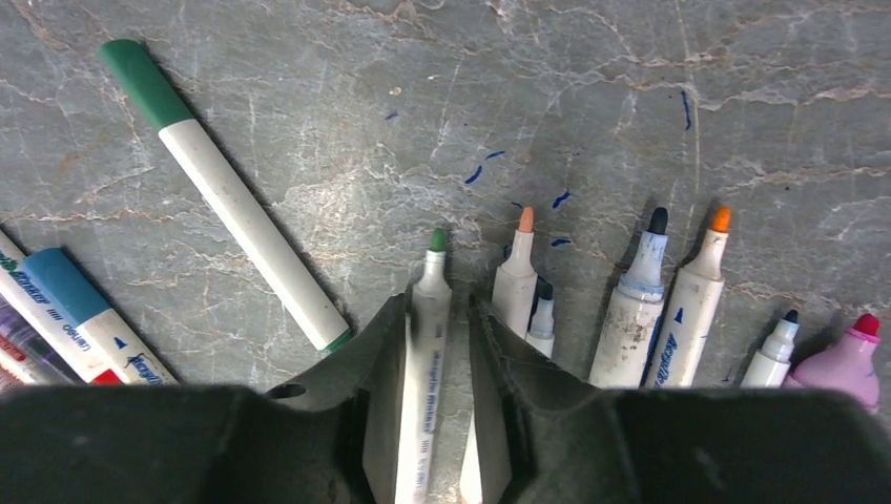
<question>Give me the side offset to the blue cap located at (54, 273), measured from the fingertips. Measure in millimetres. A rough figure will do. Just the number. Count right as positive.</question>
<answer>-140</answer>
<question>Give me the side offset to the thin white pen barrel located at (211, 173), measured from the fingertips. Measure in millimetres. A rough figure will do. Just the number. Positive means right.</question>
<answer>-72</answer>
<question>Give me the side offset to the green cap located at (146, 86), measured from the fingertips. Measure in millimetres. A rough figure will do. Just the number. Use signs: + is right.</question>
<answer>-91</answer>
<question>what's the forward distance to the blue cap located at (54, 273) from the fingertips along the approach axis
Measure in millimetres. A rough figure will do. Just the number.</question>
<answer>16</answer>
